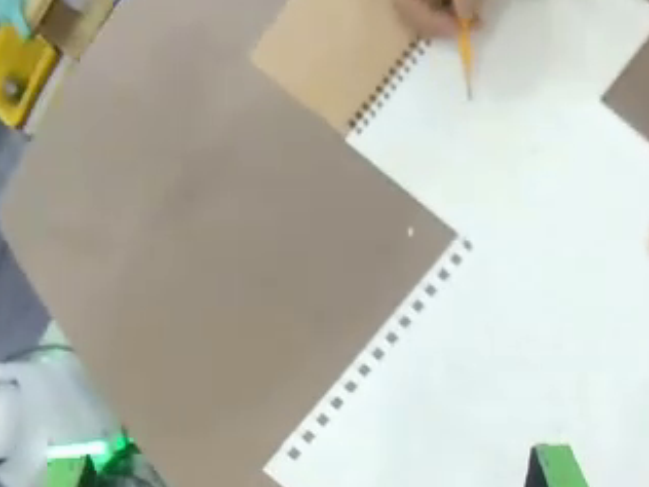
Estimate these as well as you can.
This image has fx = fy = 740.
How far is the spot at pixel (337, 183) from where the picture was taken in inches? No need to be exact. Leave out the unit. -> 22
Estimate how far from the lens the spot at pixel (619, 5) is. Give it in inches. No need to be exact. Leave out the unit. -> 18
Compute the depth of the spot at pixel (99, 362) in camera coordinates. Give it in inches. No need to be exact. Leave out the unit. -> 26
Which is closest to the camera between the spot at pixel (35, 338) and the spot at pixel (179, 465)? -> spot at pixel (179, 465)
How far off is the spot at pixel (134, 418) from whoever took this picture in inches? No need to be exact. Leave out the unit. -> 25
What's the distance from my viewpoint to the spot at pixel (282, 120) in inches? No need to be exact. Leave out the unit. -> 24
